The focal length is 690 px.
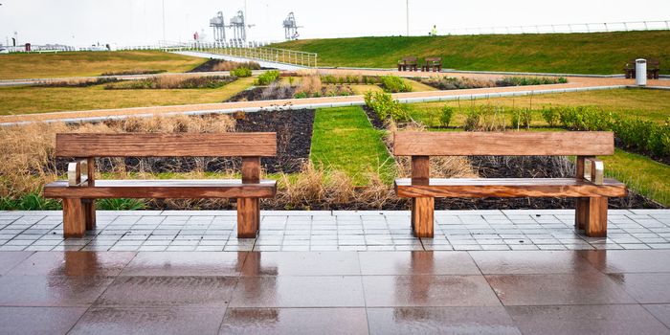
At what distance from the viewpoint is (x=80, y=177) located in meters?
6.17

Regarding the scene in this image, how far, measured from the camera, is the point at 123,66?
47.2 meters

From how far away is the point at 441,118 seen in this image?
1337 centimetres

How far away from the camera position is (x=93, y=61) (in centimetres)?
4850

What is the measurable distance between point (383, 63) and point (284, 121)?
42769 mm

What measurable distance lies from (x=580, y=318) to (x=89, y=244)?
13.1ft

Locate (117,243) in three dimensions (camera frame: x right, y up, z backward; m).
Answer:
(-1.88, -0.66, -5.93)

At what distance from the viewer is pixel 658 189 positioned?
27.7 ft

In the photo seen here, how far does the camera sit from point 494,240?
6.00 metres

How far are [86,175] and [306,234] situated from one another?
2.07 meters

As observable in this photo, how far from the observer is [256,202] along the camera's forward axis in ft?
20.1

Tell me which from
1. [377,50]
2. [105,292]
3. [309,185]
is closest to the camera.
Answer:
[105,292]

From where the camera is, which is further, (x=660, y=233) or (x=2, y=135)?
(x=2, y=135)

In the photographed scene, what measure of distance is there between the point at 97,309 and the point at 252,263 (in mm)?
1325

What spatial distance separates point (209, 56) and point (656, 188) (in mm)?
55035

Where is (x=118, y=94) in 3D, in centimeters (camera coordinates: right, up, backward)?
(-791, 267, -2512)

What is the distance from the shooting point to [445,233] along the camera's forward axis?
6.29 metres

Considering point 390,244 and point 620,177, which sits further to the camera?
point 620,177

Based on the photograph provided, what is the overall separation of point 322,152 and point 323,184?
122 inches

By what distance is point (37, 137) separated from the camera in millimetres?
11062

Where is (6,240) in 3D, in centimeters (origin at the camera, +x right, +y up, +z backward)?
(-288, -64, -604)

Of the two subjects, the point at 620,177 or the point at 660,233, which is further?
the point at 620,177

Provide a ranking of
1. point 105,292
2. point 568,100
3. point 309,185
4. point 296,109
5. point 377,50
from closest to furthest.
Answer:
point 105,292, point 309,185, point 296,109, point 568,100, point 377,50
